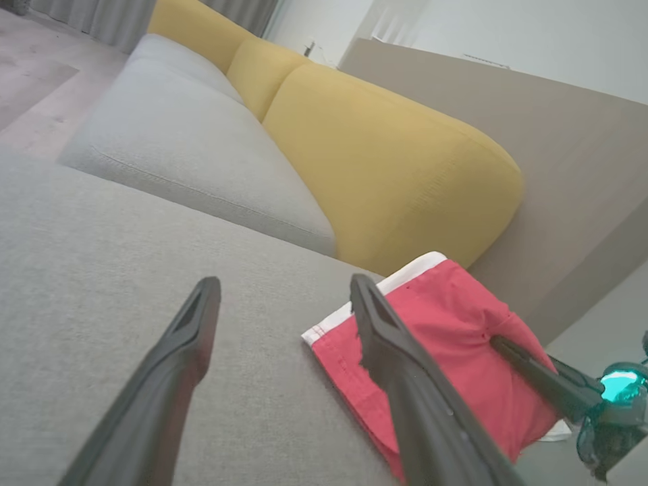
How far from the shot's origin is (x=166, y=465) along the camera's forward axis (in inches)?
2.25

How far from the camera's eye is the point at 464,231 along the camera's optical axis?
775 mm

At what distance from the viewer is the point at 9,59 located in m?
1.380

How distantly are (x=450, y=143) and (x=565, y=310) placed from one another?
510 mm

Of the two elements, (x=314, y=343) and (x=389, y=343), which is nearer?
(x=389, y=343)

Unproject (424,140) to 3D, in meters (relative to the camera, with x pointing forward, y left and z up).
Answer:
(0.742, -0.213, 0.218)

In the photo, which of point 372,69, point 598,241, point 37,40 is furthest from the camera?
point 37,40

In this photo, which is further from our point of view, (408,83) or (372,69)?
(372,69)

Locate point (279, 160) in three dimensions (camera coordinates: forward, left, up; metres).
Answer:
(0.954, 0.128, 0.236)

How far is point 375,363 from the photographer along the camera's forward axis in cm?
8.4

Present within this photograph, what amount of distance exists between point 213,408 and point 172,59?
177.6 cm

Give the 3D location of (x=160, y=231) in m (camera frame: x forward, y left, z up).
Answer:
(0.318, 0.165, 0.012)

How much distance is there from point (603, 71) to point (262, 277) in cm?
127.9

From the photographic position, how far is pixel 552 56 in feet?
3.983

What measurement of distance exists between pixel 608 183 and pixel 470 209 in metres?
0.276

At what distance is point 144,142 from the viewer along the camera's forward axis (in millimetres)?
547

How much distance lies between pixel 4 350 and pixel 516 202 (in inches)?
35.32

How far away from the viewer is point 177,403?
6.4 centimetres

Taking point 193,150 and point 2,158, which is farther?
point 193,150

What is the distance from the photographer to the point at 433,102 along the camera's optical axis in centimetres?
119.8

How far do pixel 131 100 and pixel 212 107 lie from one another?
1.055ft

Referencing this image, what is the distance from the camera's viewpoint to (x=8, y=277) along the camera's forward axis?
0.600 ft

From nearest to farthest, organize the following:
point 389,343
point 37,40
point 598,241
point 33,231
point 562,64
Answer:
point 389,343 → point 33,231 → point 598,241 → point 562,64 → point 37,40
